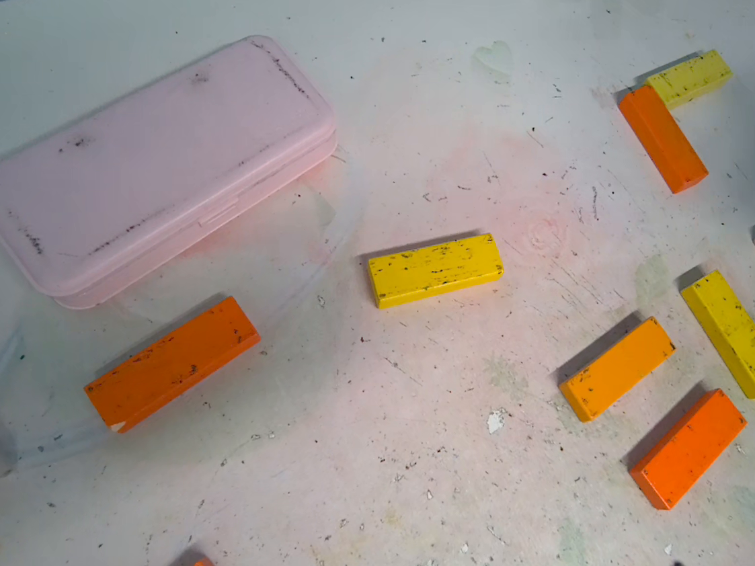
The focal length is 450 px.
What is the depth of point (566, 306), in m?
0.326
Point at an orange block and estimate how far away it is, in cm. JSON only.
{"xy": [140, 386], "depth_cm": 25.0}
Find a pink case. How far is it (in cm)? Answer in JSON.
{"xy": [95, 204], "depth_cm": 25.6}
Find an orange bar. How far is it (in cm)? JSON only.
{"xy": [669, 148], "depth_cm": 36.5}
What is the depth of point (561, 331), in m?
0.320
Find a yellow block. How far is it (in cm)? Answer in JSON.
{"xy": [714, 302], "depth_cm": 33.4}
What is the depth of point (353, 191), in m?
0.319
